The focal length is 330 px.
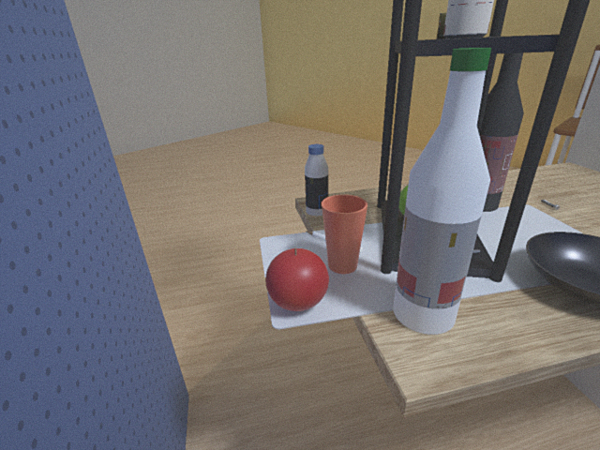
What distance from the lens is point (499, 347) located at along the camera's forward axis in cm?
37.8

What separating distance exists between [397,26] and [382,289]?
422mm

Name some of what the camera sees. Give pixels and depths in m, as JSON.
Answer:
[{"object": "bottle", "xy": [444, 204], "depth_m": 0.318}, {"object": "cup", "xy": [343, 231], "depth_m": 0.462}]

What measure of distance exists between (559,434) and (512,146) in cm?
79.0

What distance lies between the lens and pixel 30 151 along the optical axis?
1.245 feet

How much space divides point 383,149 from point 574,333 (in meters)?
0.403

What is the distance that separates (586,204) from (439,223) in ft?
1.875

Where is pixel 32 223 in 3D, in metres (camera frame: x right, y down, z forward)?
(-0.293, -0.002, 0.363)

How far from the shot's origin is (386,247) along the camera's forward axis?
0.480m

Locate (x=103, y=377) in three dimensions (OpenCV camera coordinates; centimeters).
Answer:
(-28.1, 21.8, 47.6)

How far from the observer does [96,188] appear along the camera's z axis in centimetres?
54.5

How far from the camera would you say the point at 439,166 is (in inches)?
12.32

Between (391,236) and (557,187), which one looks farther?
(557,187)

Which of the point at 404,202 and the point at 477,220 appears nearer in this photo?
the point at 477,220

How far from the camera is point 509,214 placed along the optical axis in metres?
0.430

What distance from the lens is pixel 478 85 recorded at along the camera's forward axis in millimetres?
287

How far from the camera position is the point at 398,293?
407 mm

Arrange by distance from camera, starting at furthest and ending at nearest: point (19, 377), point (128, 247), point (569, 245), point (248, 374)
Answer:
point (248, 374), point (128, 247), point (569, 245), point (19, 377)
